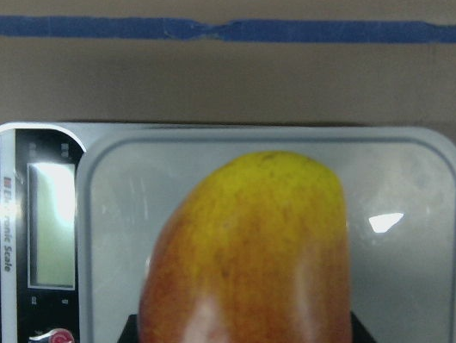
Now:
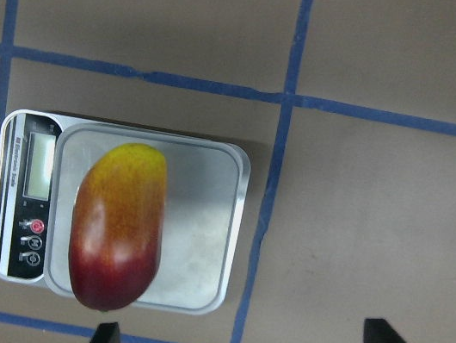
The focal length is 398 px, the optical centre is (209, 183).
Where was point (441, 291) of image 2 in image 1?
out of view
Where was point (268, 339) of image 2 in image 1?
out of view
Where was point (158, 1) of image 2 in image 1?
out of view
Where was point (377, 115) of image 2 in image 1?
out of view
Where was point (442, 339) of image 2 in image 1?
out of view
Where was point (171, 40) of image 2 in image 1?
out of view
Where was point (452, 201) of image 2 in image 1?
out of view
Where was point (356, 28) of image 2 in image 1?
out of view
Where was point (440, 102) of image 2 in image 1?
out of view
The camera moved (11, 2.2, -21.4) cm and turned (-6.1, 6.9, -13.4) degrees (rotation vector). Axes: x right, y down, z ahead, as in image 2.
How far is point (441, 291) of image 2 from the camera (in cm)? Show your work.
Match in image 1: out of view, so can't triangulate
Estimated depth ≈ 38.3 cm
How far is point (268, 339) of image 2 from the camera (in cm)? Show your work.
Match in image 1: out of view, so can't triangulate
Estimated depth ≈ 39.1 cm
